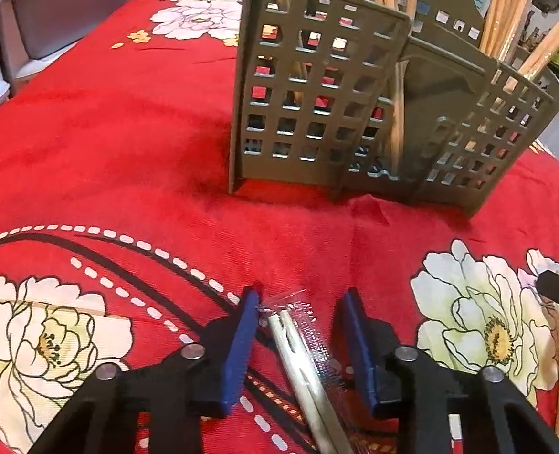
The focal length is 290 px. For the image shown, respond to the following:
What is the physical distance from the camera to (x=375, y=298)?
124 millimetres

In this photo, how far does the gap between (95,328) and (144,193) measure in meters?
0.072

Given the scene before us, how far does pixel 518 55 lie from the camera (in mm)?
123

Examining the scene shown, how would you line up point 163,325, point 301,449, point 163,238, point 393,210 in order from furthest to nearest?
point 393,210, point 163,238, point 163,325, point 301,449

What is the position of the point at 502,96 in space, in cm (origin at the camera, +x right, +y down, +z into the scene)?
(11.3, -6.7, 10.7)

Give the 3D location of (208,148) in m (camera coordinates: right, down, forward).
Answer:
(-0.043, -0.047, 0.169)

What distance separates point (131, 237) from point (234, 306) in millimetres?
58

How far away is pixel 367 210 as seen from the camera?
156mm

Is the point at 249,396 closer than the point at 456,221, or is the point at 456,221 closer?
the point at 249,396

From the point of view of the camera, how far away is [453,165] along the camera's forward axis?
0.150 metres

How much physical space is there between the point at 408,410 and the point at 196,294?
90 mm

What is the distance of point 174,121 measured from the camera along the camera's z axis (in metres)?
0.178

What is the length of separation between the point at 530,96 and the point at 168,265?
0.202m

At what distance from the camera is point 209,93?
20.7cm

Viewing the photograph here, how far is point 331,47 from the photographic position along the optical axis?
99 mm

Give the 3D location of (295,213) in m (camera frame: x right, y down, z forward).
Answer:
(0.008, -0.007, 0.148)

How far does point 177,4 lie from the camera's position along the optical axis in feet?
1.097

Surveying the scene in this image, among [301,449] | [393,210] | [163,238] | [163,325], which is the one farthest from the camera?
[393,210]

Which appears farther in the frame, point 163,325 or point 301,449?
point 163,325

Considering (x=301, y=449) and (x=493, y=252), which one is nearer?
(x=301, y=449)

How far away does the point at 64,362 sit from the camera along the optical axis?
0.278 feet

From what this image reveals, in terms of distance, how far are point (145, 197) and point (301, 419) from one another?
124 millimetres
